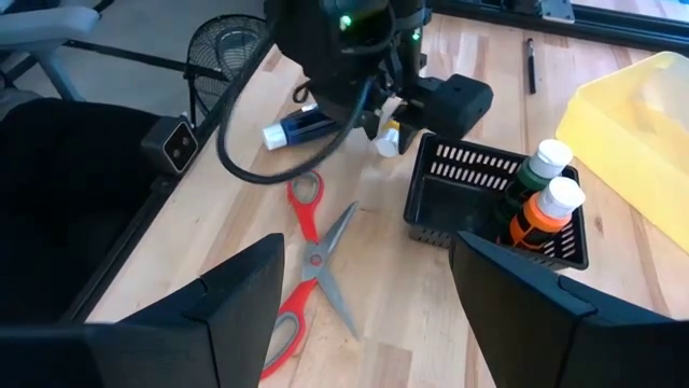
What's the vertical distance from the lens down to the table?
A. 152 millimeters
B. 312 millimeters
B
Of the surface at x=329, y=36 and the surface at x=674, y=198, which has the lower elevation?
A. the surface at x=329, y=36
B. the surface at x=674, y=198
B
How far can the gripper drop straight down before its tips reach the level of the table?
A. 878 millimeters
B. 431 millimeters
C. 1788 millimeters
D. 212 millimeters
D
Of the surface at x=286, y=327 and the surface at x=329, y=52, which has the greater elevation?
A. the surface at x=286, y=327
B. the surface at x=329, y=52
B
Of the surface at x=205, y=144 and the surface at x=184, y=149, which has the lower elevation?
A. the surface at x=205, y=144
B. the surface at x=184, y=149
A
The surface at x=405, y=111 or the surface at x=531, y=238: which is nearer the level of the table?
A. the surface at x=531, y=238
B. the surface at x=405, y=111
A
